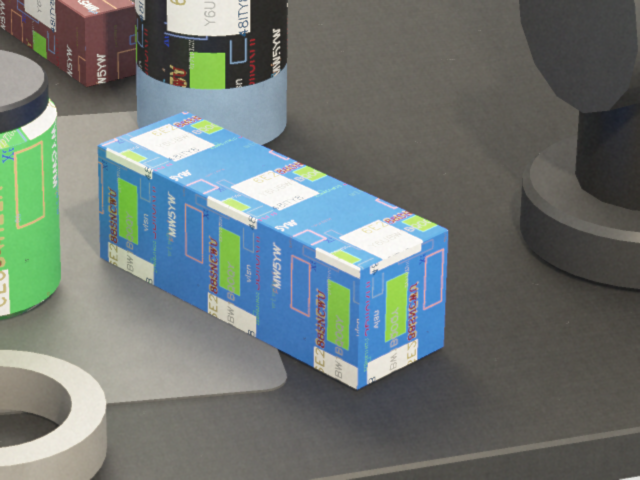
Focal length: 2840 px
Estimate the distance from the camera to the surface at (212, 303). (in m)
1.46
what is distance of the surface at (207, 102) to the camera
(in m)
1.62
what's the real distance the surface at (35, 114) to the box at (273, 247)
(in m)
0.14
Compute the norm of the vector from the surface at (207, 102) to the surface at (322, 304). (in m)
0.26
